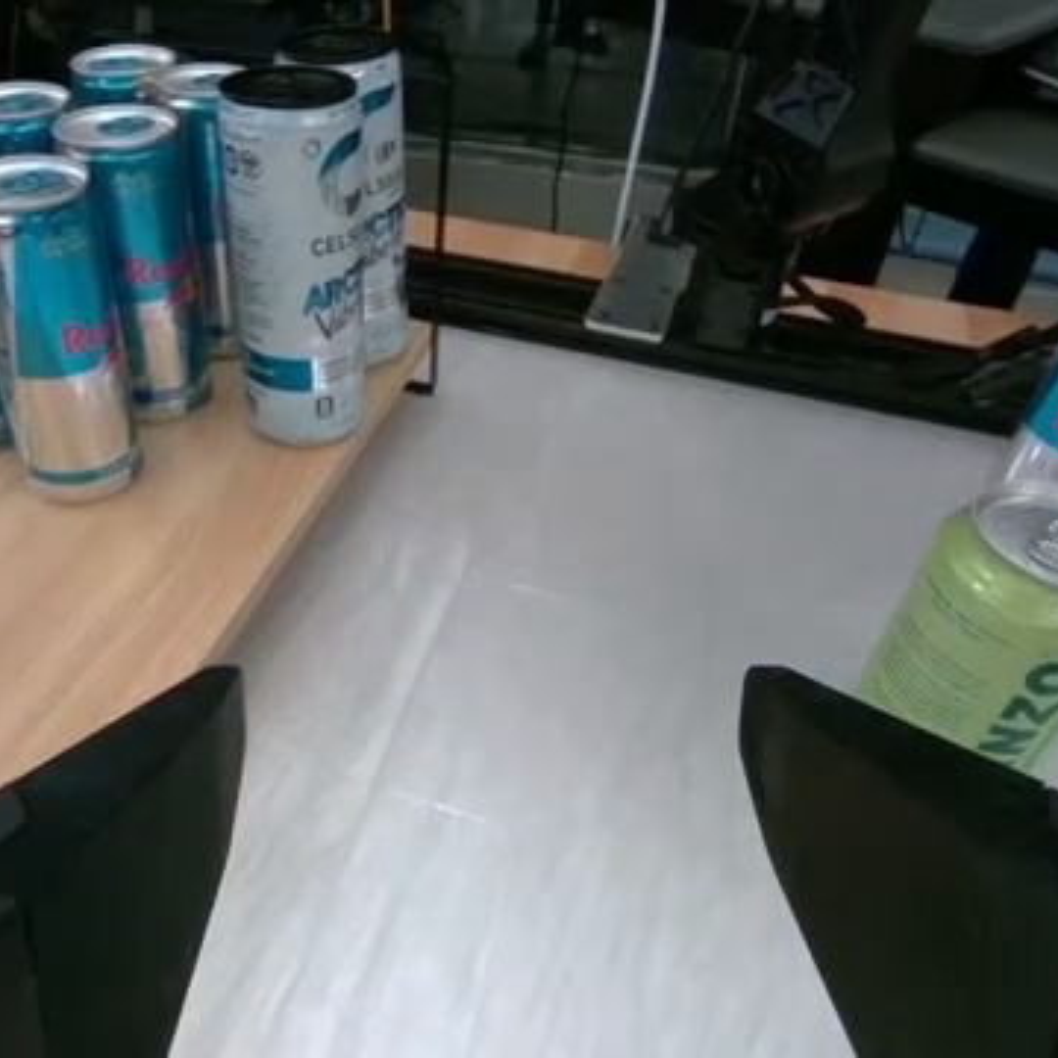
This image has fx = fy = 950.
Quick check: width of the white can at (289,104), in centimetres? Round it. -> 5 centimetres
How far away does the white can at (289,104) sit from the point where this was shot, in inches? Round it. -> 14 inches
